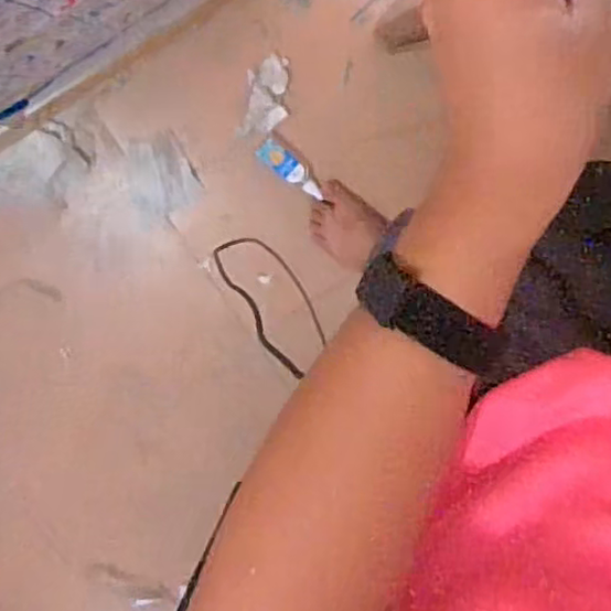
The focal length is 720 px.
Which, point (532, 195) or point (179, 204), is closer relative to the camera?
point (532, 195)

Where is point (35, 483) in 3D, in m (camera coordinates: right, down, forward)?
(-0.564, 0.356, 1.587)

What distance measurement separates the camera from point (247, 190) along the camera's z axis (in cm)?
124.5

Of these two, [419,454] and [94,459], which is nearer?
[419,454]

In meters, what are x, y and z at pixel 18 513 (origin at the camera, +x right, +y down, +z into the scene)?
(-0.601, 0.418, 1.601)

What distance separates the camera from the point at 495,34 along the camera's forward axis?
26.0cm

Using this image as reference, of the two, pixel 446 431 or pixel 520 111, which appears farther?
pixel 446 431

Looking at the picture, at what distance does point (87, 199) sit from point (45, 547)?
756 millimetres

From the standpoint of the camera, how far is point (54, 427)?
151.6cm

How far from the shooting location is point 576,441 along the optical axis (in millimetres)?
351

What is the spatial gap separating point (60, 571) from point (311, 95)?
1098 millimetres

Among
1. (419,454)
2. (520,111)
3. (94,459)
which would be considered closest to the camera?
(520,111)

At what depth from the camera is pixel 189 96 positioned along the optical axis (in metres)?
1.20

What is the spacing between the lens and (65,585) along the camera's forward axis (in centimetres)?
158.6

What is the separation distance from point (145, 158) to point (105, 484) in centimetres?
70.2

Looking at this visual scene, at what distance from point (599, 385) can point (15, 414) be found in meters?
1.38

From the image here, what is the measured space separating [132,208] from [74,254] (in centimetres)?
15.0

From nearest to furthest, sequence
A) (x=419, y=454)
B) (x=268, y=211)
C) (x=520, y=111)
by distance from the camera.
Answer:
(x=520, y=111)
(x=419, y=454)
(x=268, y=211)

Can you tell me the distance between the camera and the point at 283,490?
12.46 inches

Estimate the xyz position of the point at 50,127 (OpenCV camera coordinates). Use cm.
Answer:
(-44.8, -31.3, 122.0)

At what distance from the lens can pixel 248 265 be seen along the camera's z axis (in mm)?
1282

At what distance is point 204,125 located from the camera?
1.22 meters

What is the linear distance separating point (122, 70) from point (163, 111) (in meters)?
0.10
